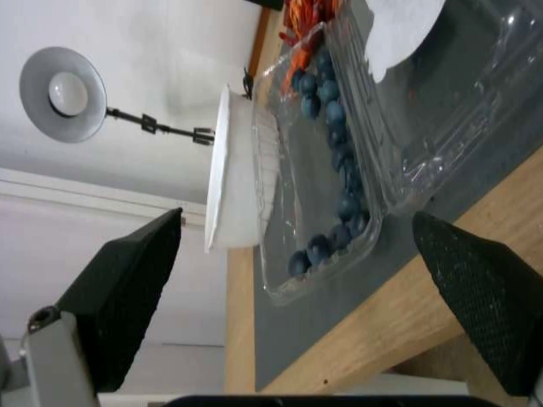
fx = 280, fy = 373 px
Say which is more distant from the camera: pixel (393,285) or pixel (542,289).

pixel (393,285)

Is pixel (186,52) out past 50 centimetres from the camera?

yes

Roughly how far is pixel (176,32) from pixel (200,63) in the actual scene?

approx. 8.7 centimetres

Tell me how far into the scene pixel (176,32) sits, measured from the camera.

approx. 72.3 centimetres

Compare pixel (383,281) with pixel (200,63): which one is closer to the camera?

pixel (383,281)

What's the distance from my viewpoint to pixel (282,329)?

approx. 34.8 centimetres

